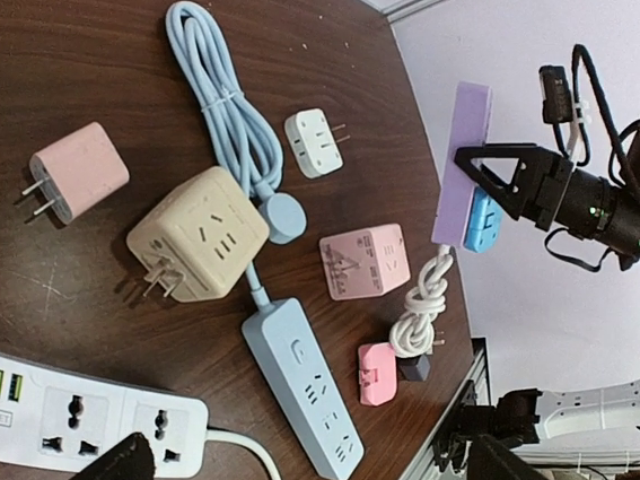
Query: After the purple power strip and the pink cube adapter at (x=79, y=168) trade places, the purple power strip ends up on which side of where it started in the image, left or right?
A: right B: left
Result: B
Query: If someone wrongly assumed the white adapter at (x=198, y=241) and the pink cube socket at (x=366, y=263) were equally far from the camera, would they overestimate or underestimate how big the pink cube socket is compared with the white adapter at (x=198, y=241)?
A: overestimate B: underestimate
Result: B
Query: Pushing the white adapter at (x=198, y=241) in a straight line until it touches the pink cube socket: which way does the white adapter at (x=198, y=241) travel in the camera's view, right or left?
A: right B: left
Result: A
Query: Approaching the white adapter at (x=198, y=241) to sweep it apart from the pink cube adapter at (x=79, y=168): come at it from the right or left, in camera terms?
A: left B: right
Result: A
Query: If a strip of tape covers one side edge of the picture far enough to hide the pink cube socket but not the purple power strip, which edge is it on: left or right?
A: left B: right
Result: A
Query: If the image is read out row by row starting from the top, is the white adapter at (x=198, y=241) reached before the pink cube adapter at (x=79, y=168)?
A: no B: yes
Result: A
